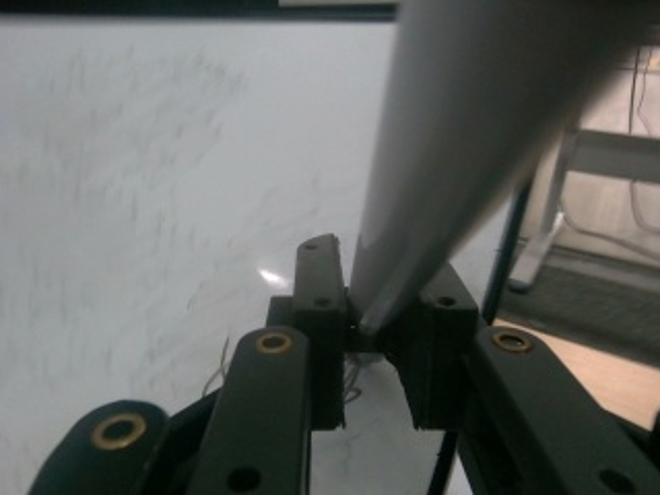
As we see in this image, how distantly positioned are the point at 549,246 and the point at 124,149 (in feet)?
5.24

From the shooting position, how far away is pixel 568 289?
1379 mm

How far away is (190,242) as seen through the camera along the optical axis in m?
0.16

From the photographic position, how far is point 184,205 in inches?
6.49

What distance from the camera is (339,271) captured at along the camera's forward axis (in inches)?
3.61

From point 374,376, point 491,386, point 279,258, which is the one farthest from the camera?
point 279,258

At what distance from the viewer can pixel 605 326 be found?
4.116ft

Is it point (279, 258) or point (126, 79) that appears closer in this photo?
point (279, 258)

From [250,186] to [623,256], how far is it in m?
1.64

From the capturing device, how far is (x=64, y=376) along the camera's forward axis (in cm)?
16.1

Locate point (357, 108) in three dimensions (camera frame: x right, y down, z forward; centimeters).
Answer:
(0.9, -4.6, 14.9)

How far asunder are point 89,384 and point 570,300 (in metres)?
1.44

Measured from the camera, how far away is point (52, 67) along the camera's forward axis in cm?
23.2

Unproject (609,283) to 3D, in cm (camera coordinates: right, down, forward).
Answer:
(85.5, 11.0, 137.3)

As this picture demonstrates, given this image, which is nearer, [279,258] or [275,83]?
[279,258]

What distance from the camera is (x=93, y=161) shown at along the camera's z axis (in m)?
0.19

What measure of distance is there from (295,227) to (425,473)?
78mm
